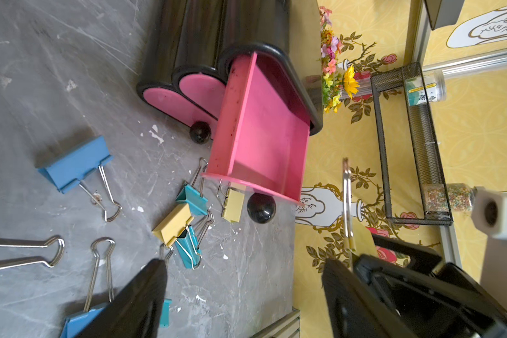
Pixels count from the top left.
Relative to the jaws, the side-to-side position of the blue clip at (77, 164) is 14 cm left.
By my estimate, the blue clip at (77, 164) is 19 cm from the camera.
